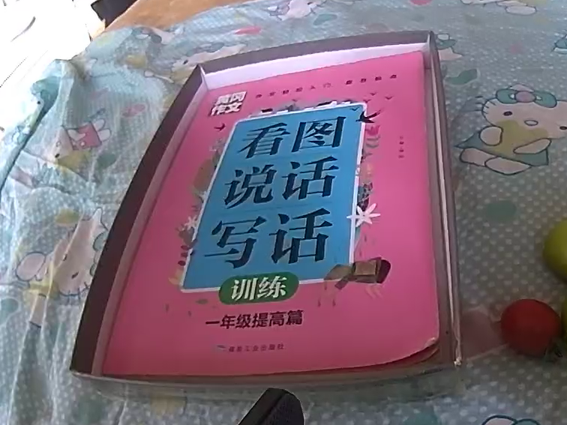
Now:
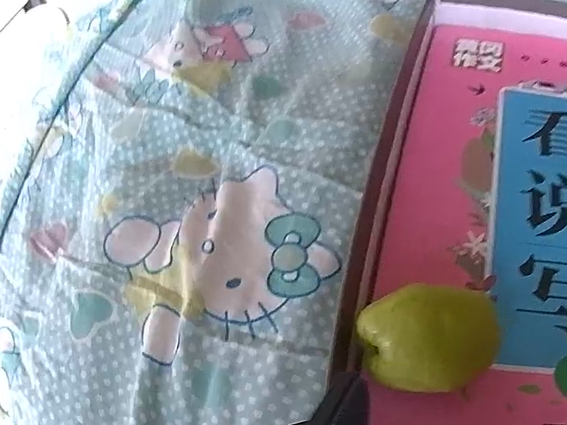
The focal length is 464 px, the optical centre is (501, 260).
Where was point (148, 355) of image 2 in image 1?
[31, 322]
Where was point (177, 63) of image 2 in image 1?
[57, 155]
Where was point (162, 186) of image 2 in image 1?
[48, 232]
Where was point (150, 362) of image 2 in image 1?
[32, 325]
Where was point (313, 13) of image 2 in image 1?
[140, 103]
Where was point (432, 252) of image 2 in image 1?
[167, 233]
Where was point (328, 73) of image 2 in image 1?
[138, 142]
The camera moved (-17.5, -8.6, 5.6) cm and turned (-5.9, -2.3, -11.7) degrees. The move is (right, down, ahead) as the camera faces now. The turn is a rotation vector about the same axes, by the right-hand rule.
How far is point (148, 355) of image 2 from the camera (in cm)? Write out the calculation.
Match in image 1: (31, 322)
Lens distortion: too large to triangulate
Depth ~ 15.5 cm
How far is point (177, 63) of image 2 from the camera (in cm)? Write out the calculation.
Match in image 1: (57, 155)
Lens distortion: too large to triangulate
Depth ~ 22.5 cm
